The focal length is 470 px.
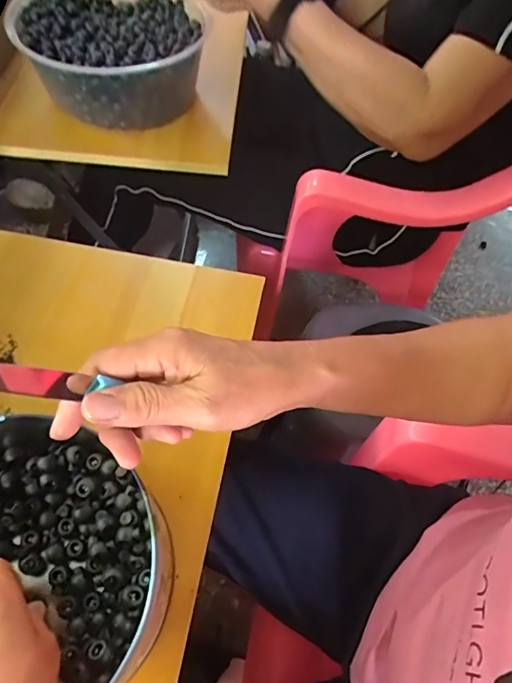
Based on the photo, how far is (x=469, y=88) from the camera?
0.63m

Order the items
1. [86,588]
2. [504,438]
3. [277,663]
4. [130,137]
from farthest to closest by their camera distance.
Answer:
[130,137], [277,663], [504,438], [86,588]

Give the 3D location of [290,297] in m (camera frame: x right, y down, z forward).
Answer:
(0.090, -0.111, 1.227)

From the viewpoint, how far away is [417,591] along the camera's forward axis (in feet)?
1.17

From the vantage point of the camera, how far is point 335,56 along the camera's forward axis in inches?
21.50

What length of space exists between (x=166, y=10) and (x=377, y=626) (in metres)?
0.76

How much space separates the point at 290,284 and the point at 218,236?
0.24 meters

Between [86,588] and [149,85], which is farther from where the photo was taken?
[149,85]

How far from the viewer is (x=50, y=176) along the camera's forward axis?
32.76 inches

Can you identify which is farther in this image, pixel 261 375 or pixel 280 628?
pixel 280 628

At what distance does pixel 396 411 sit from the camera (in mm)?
354

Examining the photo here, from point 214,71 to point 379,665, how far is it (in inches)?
33.87

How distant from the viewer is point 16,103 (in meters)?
0.64

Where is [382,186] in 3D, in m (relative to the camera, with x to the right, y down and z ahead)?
(0.174, -0.211, 0.667)

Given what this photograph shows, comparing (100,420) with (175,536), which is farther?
(175,536)

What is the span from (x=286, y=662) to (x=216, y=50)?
0.89m

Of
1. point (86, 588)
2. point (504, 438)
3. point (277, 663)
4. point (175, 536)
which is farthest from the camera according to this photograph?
point (277, 663)

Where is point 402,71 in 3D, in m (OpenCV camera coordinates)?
(0.155, -0.284, 0.523)

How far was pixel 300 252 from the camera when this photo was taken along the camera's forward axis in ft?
2.59

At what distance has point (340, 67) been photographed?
547 mm

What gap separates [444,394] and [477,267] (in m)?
1.03

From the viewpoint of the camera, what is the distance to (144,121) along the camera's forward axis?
62.0 cm

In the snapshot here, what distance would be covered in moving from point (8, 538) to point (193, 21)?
0.64 meters
